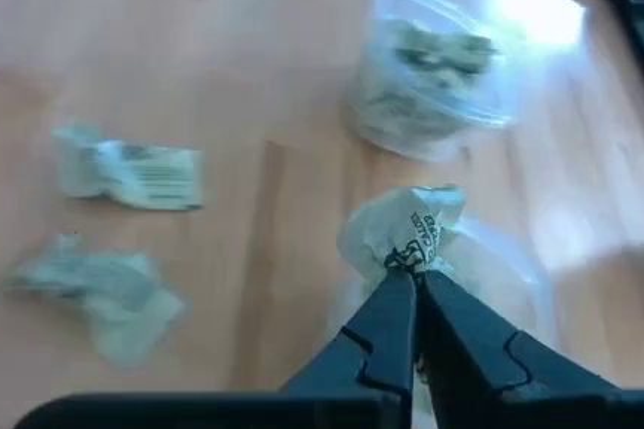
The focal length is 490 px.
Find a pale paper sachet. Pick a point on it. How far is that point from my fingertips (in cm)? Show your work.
Where the fingertips would meet: pixel (428, 296), depth: about 10.9 cm
Pale paper sachet: pixel (107, 282), depth: about 16.2 cm
Forward = object depth - fingertip depth = 16.2 - 10.9 = 5.3 cm
Right of the fingertips: about -10.3 cm
Down from the fingertips: about 0.4 cm
Total distance = sqrt(forward^2 + right^2 + down^2) = sqrt(5.3^2 + (-10.3)^2 + 0.4^2) = 11.6 cm
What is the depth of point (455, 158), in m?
0.305
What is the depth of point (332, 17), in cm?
31.4
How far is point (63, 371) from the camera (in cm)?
15.4
